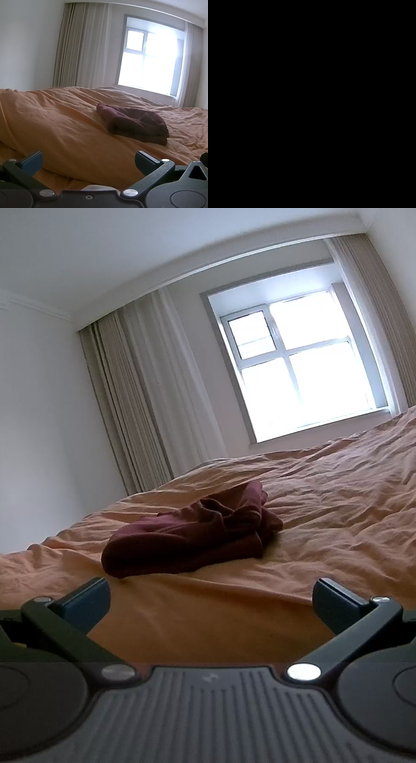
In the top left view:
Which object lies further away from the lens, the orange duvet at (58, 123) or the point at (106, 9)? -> the point at (106, 9)
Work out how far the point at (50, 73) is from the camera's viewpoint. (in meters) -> 2.828 m
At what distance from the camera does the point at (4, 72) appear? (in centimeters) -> 153.8 cm
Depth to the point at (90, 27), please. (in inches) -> 110.6 in
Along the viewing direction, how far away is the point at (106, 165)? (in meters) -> 0.297 m
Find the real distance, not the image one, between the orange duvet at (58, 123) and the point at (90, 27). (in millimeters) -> 2973 mm
